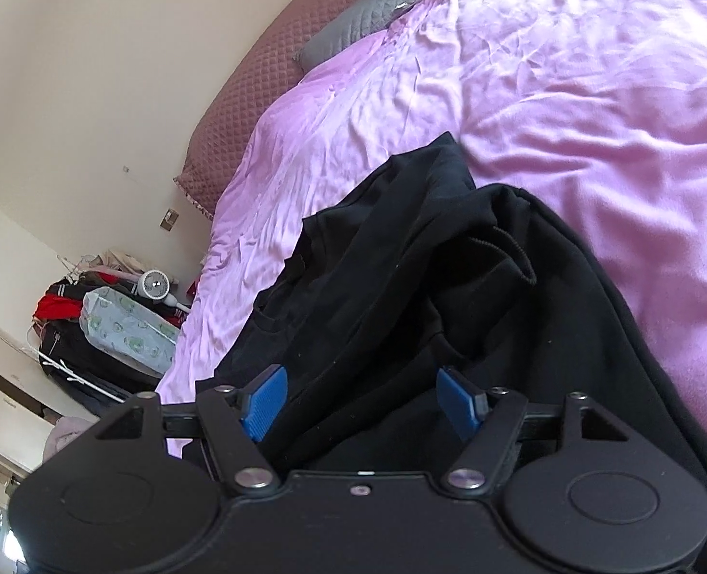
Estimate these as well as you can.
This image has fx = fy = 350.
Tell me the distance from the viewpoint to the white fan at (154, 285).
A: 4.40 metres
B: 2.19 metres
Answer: B
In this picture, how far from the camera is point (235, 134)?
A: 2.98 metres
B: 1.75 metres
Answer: B
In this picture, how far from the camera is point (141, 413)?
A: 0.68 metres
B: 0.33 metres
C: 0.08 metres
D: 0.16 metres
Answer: C
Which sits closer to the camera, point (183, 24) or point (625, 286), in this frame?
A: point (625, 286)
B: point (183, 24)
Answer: A
